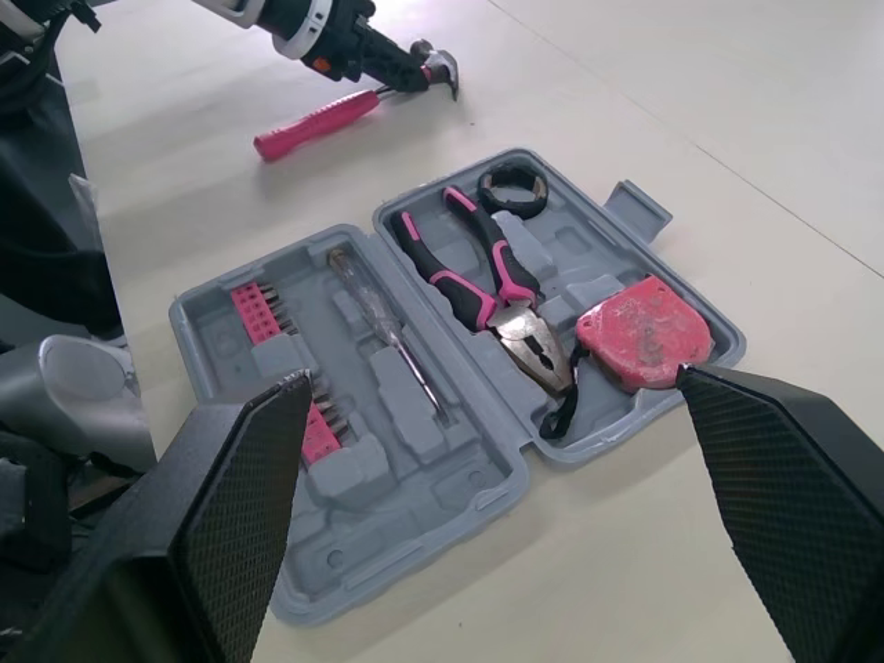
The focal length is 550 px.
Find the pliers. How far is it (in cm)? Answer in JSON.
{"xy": [522, 332], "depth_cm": 28.4}
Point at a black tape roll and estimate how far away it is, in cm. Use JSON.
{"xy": [514, 173], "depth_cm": 36.3}
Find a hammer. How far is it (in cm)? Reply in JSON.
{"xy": [274, 144], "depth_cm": 40.4}
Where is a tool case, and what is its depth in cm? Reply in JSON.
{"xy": [416, 482], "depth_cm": 25.1}
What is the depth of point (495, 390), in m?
0.266
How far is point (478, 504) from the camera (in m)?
0.228
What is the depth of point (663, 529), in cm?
24.0
